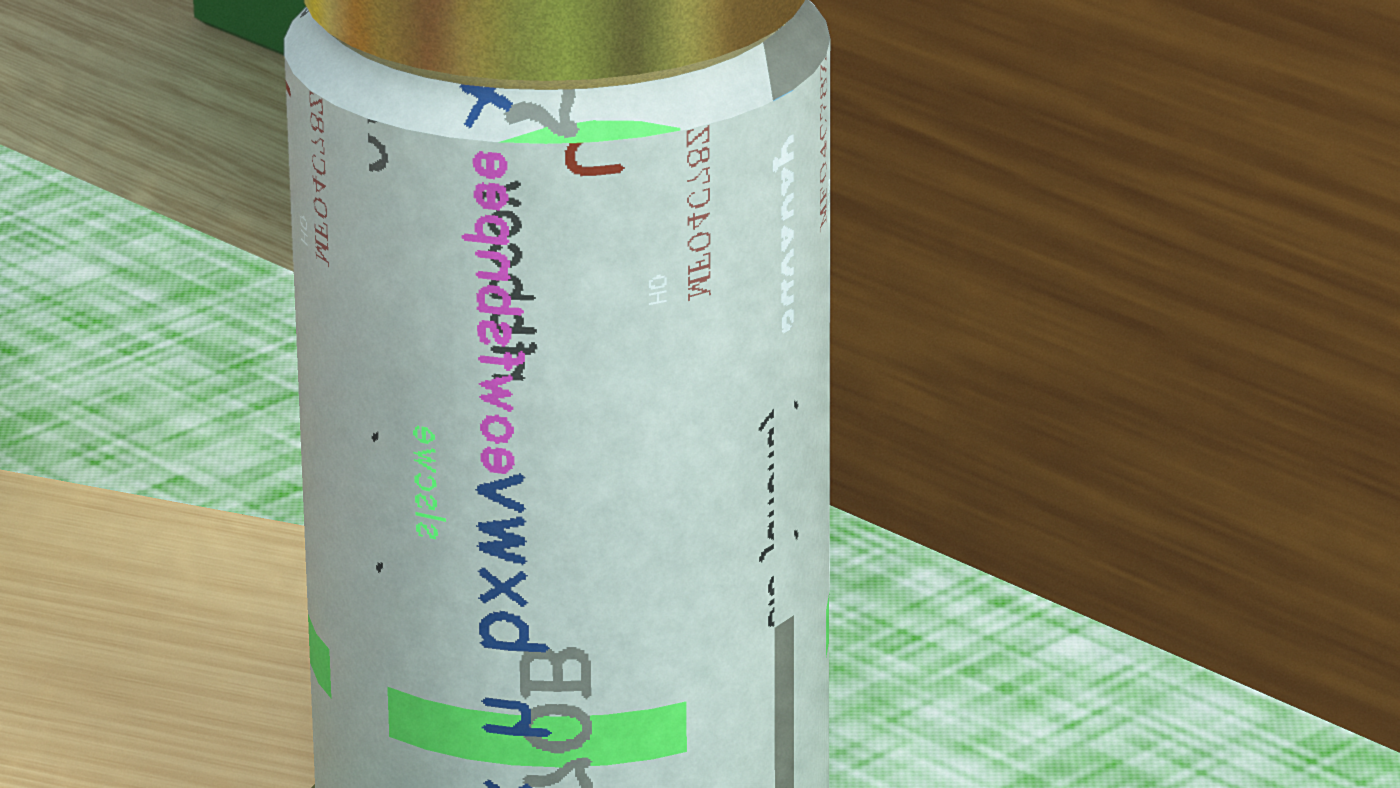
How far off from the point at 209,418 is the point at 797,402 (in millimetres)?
193

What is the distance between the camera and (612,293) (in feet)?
2.280

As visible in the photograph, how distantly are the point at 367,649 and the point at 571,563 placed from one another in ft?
0.110

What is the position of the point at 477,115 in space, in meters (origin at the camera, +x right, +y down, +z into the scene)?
(-0.027, -0.033, 0.688)

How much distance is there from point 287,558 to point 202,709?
0.048m

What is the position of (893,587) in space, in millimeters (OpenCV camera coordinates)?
(28, 28, 837)

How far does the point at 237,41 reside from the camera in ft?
9.480

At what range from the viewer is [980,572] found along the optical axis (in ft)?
2.759

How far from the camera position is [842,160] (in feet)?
4.102

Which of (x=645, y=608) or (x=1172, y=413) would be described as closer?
(x=645, y=608)

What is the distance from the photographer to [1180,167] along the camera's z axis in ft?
3.858

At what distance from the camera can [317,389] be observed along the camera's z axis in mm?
721

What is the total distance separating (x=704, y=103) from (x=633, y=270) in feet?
0.072

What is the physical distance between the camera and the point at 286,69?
0.711 metres

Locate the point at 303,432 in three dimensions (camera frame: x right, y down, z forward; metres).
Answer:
(-0.051, 0.005, 0.731)

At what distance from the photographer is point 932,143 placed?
1228mm

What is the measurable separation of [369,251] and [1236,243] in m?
0.494

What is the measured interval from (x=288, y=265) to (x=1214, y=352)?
1481 mm

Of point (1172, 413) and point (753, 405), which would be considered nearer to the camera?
point (753, 405)

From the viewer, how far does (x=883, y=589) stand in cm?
83.6
